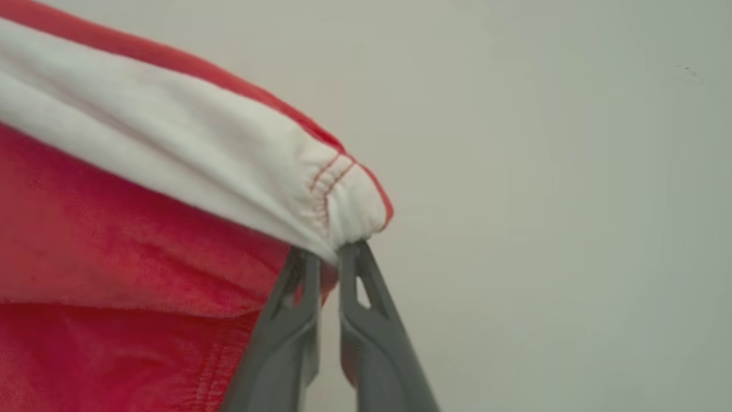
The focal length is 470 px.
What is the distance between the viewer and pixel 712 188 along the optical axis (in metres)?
0.198

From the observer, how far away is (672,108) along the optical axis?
0.203 metres

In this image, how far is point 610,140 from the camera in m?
0.197

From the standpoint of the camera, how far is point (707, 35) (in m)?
0.206

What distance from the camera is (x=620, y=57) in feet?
0.667

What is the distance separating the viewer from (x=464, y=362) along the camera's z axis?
0.175m

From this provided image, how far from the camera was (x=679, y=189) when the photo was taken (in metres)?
0.197

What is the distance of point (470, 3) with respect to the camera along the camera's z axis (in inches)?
7.86
